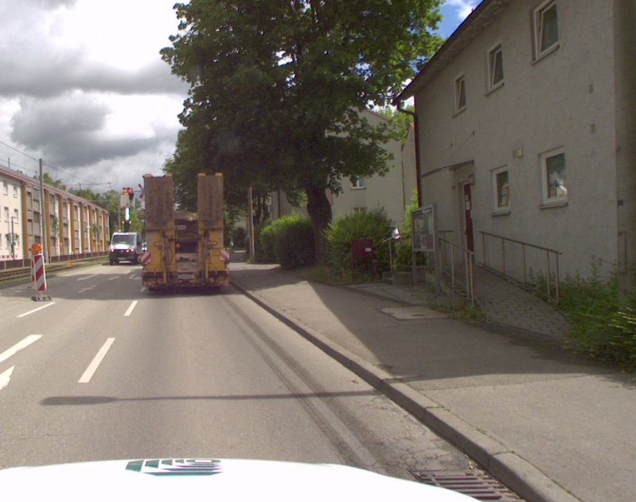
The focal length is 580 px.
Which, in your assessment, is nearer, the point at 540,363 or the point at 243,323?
the point at 540,363

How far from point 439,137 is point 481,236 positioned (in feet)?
13.6

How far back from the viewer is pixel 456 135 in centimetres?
1719

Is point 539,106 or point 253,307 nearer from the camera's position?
point 539,106

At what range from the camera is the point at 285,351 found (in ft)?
26.9

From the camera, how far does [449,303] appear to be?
38.1ft

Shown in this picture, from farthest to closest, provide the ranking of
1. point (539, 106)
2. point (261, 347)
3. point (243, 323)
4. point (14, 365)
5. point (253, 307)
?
point (253, 307) → point (539, 106) → point (243, 323) → point (261, 347) → point (14, 365)

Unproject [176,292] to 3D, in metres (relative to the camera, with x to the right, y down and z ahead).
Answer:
(-4.46, 1.30, 17.59)

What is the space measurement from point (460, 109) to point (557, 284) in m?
7.26

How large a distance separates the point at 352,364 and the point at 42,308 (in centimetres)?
923

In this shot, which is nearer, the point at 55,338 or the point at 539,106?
the point at 55,338

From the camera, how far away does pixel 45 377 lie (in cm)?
625

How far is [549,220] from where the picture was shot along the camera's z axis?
12.4 metres

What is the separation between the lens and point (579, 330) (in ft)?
25.0

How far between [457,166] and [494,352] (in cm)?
1012

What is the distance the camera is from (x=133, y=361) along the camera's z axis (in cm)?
715

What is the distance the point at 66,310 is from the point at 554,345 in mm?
9934

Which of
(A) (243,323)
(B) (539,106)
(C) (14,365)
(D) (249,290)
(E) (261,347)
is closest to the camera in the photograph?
(C) (14,365)

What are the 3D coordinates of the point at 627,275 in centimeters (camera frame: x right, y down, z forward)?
(301, 24, 704)

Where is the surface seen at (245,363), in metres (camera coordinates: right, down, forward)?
(-0.95, 1.39, 7.28)

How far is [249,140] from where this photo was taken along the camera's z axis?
834 inches

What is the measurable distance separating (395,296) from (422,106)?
8.79 m

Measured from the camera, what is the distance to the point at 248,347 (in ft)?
27.6
